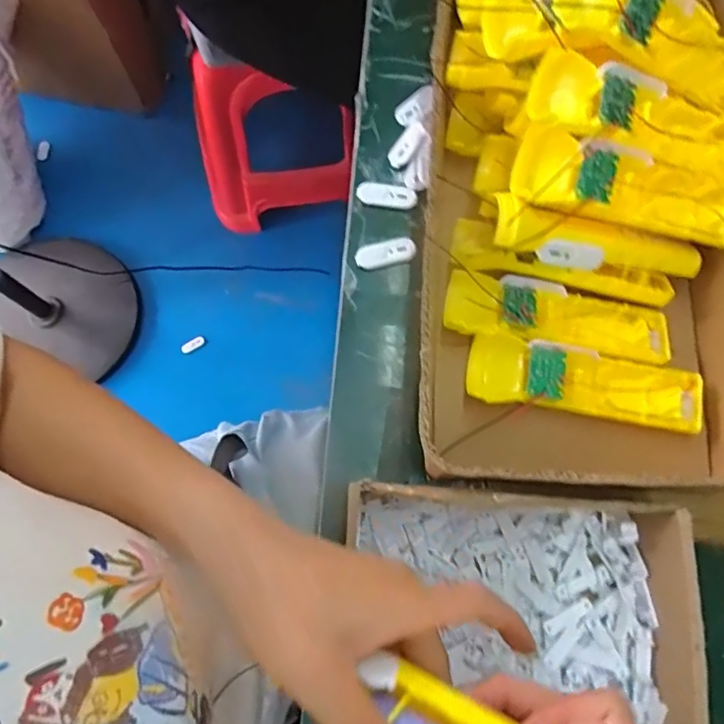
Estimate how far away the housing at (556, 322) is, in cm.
40.5
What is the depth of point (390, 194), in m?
0.47
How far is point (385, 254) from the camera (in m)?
0.46
